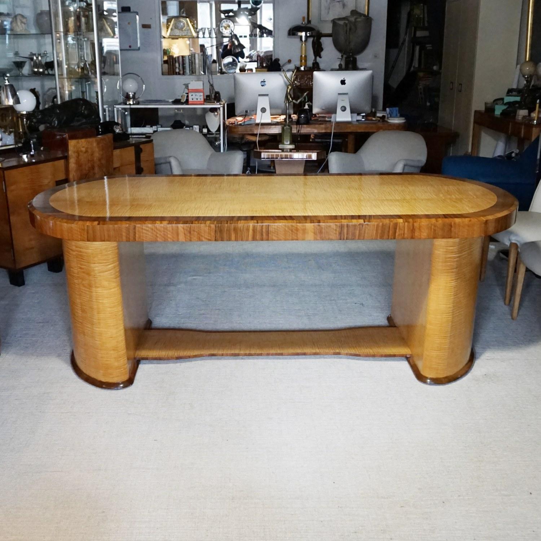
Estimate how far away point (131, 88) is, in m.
6.664
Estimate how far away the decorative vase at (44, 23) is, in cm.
548.0
